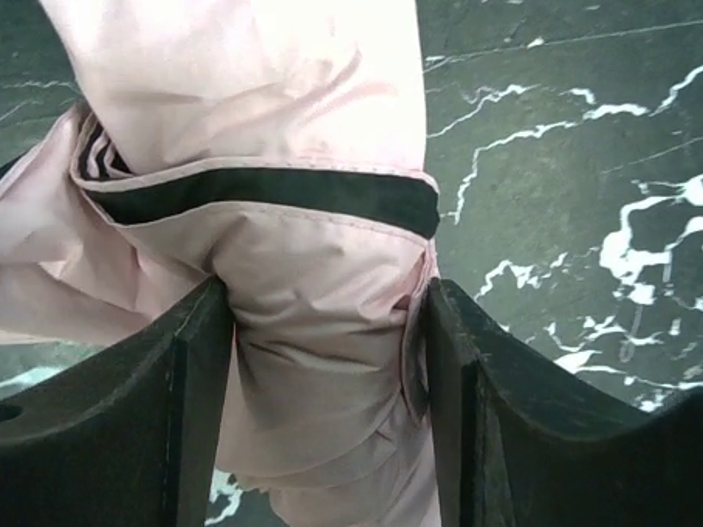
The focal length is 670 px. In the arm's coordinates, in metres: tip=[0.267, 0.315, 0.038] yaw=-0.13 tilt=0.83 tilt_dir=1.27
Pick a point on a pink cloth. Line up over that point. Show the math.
Pink cloth: pixel (233, 13)
Going straight down, the gripper lands at: (328, 292)
Error right in the image ≈ -0.021 m
Error up in the image ≈ 0.054 m
Image right, in the arm's axes = (cos(yaw), sin(yaw)) = (cos(-0.13), sin(-0.13)) = (0.992, -0.130)
Image up, in the arm's axes = (-sin(yaw), cos(yaw)) = (0.130, 0.992)
Move = error right × image right + error up × image up = -0.021 × (0.992, -0.130) + 0.054 × (0.130, 0.992) = (-0.014, 0.056) m
Target = tip + move = (0.267, 0.315) + (-0.014, 0.056) = (0.253, 0.371) m
Length of the move = √((-0.014)² + 0.056²) = 0.058 m
Lined up already (within 0.02 m)? 0.058 ≥ 0.02, so no
